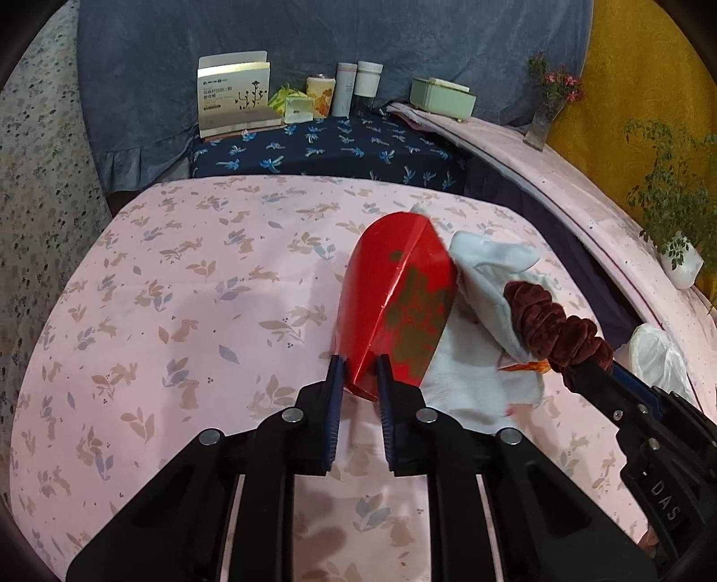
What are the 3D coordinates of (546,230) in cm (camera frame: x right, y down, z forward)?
(48.4, -15.6, 58.3)

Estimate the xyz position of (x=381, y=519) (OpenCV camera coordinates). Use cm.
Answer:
(1.3, 13.9, 12.4)

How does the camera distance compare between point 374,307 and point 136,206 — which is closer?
point 374,307

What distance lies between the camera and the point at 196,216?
288 millimetres

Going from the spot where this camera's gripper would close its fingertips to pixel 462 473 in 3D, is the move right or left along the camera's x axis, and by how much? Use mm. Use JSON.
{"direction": "right", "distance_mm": 25}

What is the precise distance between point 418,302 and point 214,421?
5.82 inches

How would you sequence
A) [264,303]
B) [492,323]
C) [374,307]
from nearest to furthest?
[374,307] → [492,323] → [264,303]

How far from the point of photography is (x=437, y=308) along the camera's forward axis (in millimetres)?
151

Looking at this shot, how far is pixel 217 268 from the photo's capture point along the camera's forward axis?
234 millimetres

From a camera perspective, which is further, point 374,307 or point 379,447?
point 379,447

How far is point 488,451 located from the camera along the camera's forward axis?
0.06m

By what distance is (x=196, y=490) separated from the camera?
43 mm

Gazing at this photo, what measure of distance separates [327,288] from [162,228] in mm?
228

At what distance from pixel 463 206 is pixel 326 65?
67.4cm

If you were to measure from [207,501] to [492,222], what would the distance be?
430 mm

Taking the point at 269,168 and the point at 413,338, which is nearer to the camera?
the point at 413,338

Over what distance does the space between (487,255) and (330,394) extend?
0.14 m

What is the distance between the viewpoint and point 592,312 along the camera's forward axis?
0.27m

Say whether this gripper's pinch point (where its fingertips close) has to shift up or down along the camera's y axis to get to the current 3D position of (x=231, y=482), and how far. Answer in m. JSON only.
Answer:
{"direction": "down", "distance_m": 0.020}

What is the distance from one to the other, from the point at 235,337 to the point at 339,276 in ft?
0.35

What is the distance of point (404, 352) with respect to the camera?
13.4 centimetres

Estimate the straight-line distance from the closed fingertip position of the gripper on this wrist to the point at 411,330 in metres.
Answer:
0.03

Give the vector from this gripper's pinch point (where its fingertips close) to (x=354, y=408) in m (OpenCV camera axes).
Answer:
(-0.003, 0.044, 0.042)

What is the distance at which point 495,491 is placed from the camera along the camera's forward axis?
0.05 metres

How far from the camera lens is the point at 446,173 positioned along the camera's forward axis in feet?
2.32

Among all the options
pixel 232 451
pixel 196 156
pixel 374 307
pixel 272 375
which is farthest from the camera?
pixel 196 156

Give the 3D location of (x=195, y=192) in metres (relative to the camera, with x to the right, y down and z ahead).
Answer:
(-0.235, -0.141, 0.326)
